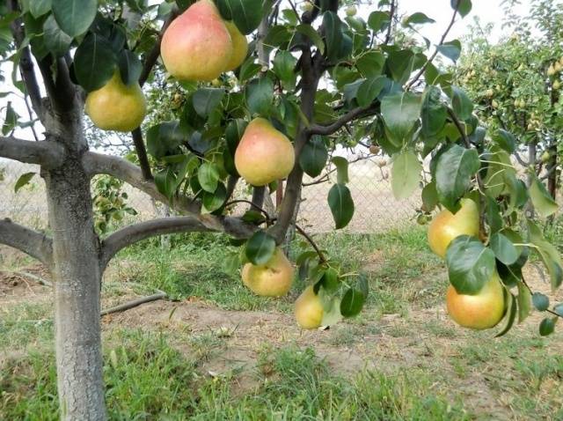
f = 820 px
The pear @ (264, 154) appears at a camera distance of 116.5cm.
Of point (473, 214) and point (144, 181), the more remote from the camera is point (144, 181).
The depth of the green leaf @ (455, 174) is 104.1cm.
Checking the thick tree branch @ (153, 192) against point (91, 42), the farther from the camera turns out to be the thick tree branch @ (153, 192).
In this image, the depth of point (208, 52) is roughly 105.2cm.
